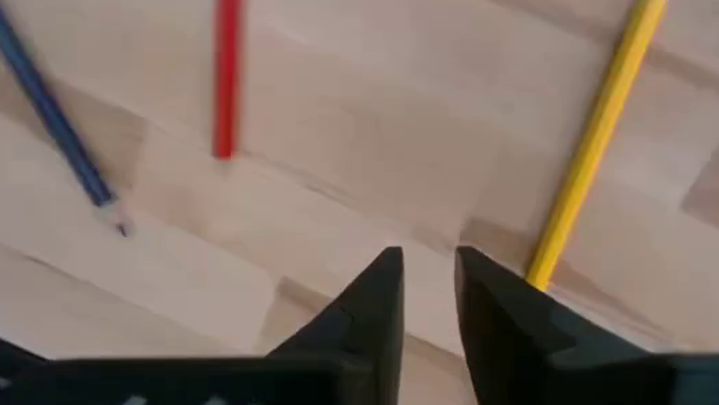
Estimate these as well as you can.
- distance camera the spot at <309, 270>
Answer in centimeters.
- That's 18.1 centimeters.
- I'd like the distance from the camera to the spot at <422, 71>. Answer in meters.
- 0.149 meters, roughly.
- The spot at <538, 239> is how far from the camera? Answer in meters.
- 0.158 meters.
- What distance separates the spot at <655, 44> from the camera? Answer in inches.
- Depth: 5.2 inches.
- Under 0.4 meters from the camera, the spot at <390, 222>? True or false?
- True
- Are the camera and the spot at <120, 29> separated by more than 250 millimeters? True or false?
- False
